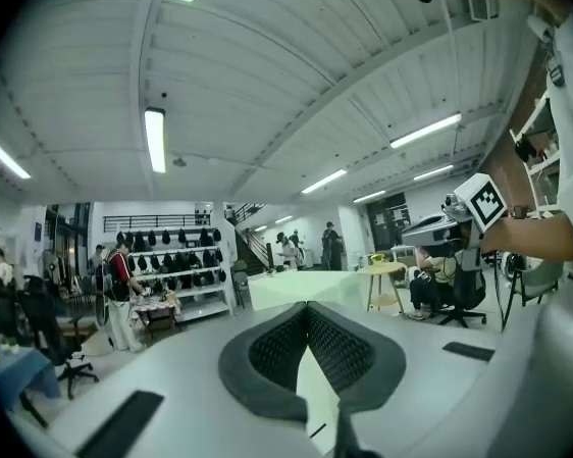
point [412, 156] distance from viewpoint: 2.949 m.
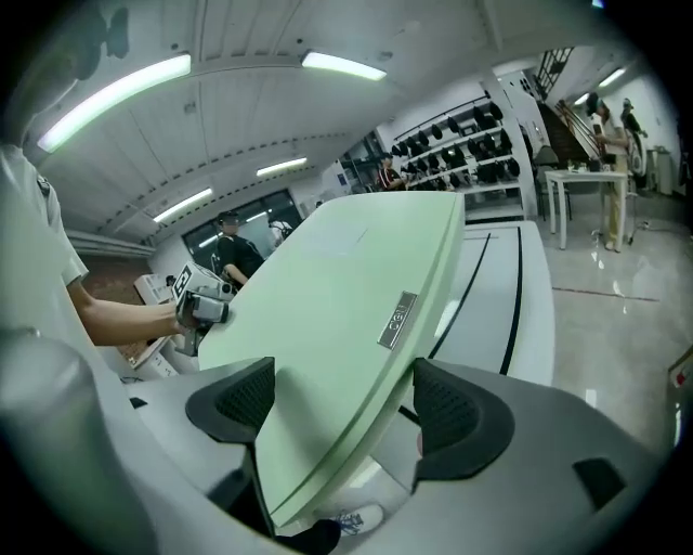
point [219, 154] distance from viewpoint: 1.955 m.
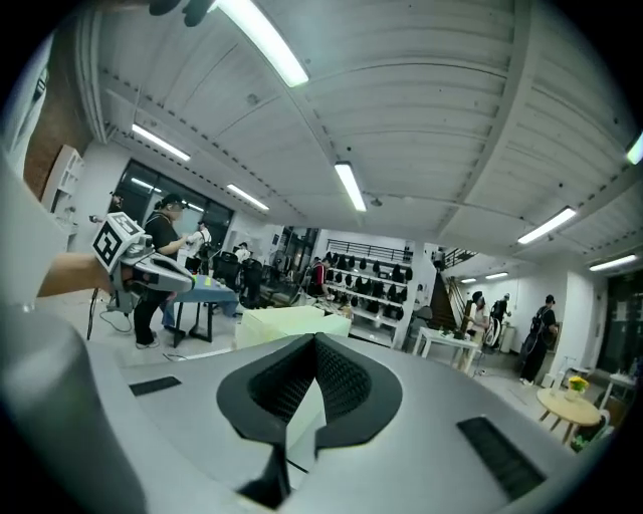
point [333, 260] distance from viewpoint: 3.591 m.
